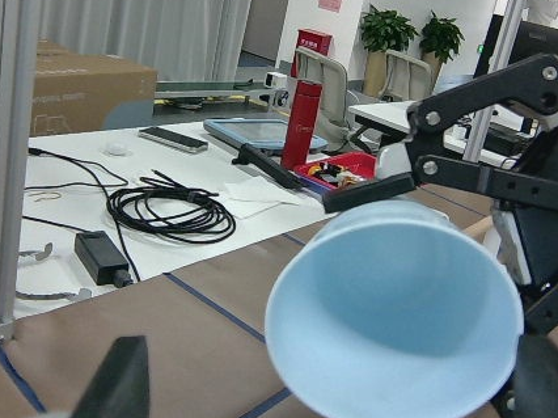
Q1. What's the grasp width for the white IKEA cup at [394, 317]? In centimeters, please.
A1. 7.1 centimeters.

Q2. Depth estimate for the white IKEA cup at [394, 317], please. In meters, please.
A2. 0.224 meters.

